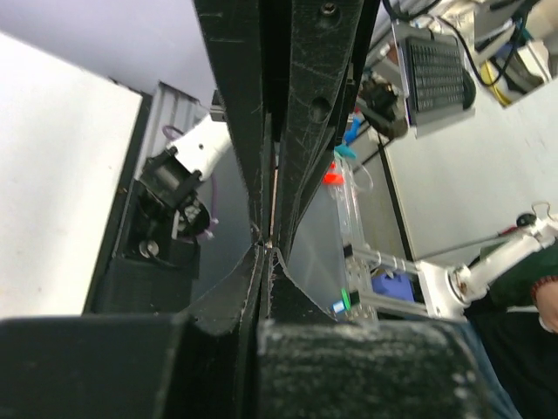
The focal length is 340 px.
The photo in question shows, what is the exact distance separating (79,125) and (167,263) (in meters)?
0.284

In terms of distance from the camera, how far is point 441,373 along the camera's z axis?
0.100 ft

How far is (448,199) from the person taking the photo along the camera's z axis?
2.301 metres

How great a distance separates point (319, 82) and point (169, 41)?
629 mm

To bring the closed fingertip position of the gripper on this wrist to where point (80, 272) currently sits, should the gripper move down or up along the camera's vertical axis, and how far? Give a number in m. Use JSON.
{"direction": "down", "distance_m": 0.068}

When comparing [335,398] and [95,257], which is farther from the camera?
[95,257]

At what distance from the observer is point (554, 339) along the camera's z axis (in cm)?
88.1

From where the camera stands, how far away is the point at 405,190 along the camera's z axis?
2617 mm

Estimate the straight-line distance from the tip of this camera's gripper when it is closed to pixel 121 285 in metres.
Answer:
0.436

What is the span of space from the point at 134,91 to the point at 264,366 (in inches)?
30.85

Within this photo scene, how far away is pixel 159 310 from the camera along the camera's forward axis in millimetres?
526

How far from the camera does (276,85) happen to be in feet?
0.445

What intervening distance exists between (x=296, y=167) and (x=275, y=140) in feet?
0.055

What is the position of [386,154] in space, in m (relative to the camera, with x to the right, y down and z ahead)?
(0.915, -0.488, 2.861)

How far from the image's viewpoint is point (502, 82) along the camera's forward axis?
2203mm

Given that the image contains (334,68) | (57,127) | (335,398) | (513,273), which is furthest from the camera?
(513,273)

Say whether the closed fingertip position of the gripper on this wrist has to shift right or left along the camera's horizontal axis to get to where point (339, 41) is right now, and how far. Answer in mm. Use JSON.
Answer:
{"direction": "right", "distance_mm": 26}

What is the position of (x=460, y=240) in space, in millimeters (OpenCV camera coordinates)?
(1173, 173, 2174)

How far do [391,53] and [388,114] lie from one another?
76.7 cm

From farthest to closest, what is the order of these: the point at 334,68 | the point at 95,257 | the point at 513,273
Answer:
the point at 513,273, the point at 95,257, the point at 334,68

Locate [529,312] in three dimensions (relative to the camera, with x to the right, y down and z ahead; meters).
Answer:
(0.720, 0.283, 0.965)

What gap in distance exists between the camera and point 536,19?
2.246 metres

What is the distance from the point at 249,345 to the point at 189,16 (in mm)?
688

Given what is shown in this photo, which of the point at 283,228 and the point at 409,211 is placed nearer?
the point at 283,228

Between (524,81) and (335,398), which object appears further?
(524,81)

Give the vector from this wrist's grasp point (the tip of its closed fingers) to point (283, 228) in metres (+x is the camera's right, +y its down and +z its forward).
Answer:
(0.008, -0.011, 0.002)

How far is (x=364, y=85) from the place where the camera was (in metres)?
1.366
